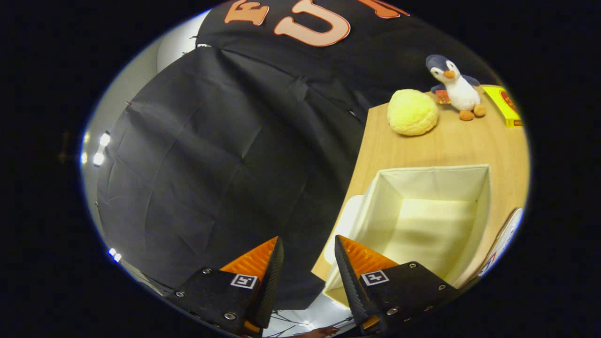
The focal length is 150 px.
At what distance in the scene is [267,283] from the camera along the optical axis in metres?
0.066

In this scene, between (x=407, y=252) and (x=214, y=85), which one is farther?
(x=214, y=85)

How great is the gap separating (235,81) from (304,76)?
44.3cm

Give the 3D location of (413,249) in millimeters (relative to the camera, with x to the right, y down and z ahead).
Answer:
(197, 156, 196)

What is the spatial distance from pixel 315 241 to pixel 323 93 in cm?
113.4

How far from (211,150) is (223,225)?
46.1 centimetres

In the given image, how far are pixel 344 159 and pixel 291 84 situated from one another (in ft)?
2.253

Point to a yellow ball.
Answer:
(412, 113)

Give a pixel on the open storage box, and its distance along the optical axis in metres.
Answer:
[422, 220], 0.212 metres

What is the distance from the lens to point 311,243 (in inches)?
37.10

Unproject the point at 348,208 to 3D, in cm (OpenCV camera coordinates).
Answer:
(11.7, 10.3, 40.0)

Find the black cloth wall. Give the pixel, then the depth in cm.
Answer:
[225,155], 72.9 cm

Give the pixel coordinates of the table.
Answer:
(450,146)

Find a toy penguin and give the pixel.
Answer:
(457,89)

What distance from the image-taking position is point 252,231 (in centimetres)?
77.8

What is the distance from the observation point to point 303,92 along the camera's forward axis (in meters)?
0.854

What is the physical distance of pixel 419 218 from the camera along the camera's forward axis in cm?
22.0

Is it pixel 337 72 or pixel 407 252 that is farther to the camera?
pixel 337 72

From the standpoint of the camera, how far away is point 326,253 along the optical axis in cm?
37.1

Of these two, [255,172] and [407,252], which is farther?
[255,172]

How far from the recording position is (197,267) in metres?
0.591

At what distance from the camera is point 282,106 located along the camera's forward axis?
2.829 feet
